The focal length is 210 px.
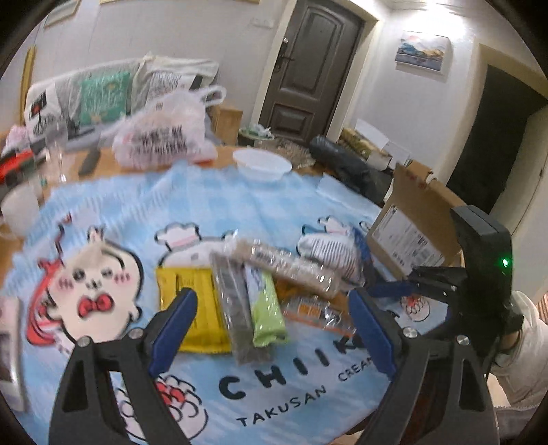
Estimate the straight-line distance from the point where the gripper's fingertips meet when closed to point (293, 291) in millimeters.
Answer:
108

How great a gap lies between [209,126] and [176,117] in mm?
872

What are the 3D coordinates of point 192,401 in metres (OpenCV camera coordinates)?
(-0.068, 0.141, 0.122)

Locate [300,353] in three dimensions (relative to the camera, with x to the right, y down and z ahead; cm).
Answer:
(2.8, 12.4, 18.7)

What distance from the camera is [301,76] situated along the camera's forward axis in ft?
5.54

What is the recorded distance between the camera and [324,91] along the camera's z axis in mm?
1875

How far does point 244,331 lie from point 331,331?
0.344ft

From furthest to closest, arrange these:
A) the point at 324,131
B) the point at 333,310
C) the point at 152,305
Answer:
the point at 324,131
the point at 333,310
the point at 152,305

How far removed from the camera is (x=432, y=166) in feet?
4.25

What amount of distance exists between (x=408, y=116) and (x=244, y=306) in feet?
6.75

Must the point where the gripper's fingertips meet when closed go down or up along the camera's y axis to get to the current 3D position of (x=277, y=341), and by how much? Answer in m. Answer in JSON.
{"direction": "down", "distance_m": 0.063}

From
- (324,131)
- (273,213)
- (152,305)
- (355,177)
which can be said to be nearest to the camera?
(152,305)

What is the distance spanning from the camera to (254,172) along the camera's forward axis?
1.455 ft

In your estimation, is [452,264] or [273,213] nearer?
[452,264]

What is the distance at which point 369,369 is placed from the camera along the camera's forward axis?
182 mm

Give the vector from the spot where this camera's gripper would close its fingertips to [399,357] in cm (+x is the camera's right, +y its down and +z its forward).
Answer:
(5.0, 1.5, -7.0)

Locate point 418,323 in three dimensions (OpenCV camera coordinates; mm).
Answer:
(226, 144, 248)

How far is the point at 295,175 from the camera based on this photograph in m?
0.54

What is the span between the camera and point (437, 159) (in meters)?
1.24

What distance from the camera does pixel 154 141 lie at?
336 millimetres

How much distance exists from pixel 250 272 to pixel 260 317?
0.06 m

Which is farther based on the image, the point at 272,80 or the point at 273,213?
the point at 272,80

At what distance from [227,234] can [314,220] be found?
0.17 metres

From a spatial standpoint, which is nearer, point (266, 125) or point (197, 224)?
point (197, 224)

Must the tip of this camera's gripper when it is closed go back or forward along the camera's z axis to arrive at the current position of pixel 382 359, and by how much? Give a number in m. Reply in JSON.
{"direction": "back", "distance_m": 0.064}

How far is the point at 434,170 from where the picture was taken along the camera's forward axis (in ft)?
4.21

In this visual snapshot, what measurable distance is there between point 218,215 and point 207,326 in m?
0.20
